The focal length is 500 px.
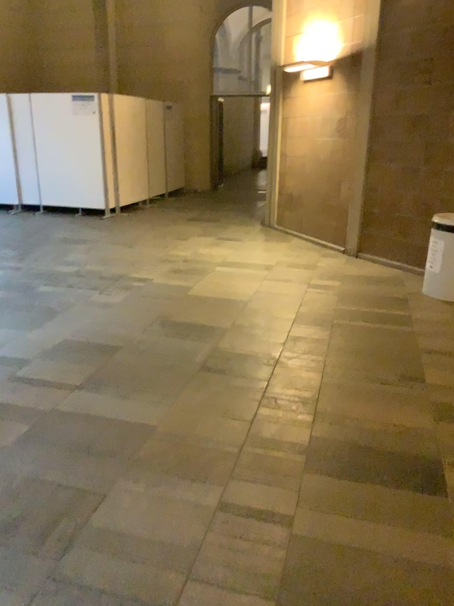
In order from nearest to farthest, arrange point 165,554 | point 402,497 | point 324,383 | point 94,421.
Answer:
point 165,554 → point 402,497 → point 94,421 → point 324,383

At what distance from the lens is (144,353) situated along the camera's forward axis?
3.35 meters

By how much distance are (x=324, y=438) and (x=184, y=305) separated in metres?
2.03

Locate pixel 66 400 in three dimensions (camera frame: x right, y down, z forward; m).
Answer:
(-0.88, 0.57, 2.75)

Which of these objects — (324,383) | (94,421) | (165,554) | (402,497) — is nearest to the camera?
(165,554)

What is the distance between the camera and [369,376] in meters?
3.09

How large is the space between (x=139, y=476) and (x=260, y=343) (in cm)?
157

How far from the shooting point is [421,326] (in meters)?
3.87

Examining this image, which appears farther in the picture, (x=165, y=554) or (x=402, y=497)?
(x=402, y=497)

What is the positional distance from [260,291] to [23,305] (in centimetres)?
204

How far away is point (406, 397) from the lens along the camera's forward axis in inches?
112

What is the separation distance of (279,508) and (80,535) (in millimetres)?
760

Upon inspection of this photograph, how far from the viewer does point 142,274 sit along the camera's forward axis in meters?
4.98

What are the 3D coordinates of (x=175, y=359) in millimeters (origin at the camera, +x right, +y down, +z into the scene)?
(-332, 412, 3260)

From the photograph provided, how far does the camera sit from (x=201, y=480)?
7.04 feet

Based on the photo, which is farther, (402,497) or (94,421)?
(94,421)

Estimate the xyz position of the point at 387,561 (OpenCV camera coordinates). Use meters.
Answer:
(0.57, 0.93, 1.76)

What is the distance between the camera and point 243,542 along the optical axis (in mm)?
1824

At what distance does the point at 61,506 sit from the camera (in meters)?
1.98

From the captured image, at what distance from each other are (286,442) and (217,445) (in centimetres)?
33

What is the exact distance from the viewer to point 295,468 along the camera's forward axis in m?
2.23

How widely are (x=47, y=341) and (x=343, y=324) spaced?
86.2 inches
